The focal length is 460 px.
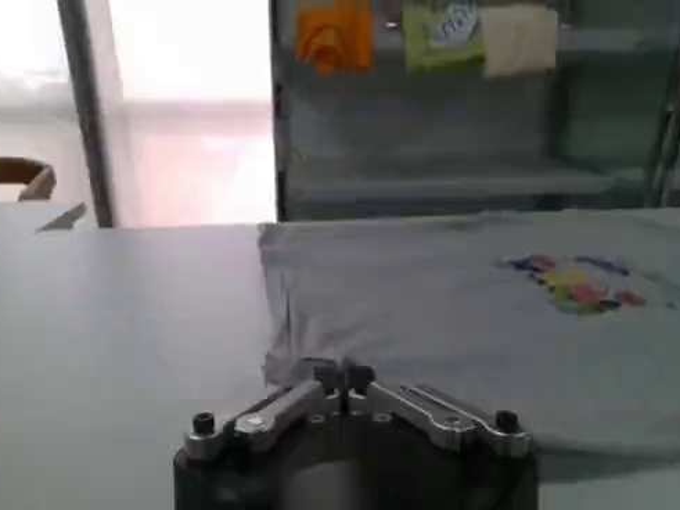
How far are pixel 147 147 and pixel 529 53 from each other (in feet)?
4.210

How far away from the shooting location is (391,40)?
110.7 cm

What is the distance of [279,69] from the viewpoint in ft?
4.621

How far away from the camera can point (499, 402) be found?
0.958 feet

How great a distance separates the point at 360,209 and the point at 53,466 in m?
1.377

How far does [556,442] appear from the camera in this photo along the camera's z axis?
260 millimetres

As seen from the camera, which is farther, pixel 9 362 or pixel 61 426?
pixel 9 362

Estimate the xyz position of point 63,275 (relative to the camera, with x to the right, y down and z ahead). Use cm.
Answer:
(-30.3, 2.2, 48.0)

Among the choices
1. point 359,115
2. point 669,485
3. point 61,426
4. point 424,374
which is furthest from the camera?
point 359,115

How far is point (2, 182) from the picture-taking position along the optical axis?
149.2cm

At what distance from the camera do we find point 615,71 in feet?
4.230

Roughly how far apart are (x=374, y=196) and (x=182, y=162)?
850mm

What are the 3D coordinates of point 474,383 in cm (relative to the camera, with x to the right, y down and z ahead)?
(9.0, 8.6, 31.2)

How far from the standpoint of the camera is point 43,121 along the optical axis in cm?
160.3

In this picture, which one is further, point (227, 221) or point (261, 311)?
point (227, 221)

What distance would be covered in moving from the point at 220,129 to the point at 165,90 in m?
0.233

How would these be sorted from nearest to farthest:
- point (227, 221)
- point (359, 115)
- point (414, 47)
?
point (414, 47), point (359, 115), point (227, 221)

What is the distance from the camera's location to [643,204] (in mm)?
1216

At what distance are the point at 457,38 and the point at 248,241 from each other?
824 mm

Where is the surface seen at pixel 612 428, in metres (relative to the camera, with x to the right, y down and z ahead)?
(0.157, 0.101, 0.271)

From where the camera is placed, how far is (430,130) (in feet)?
5.059

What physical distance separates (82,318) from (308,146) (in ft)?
3.927

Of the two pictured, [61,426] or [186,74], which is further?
[186,74]
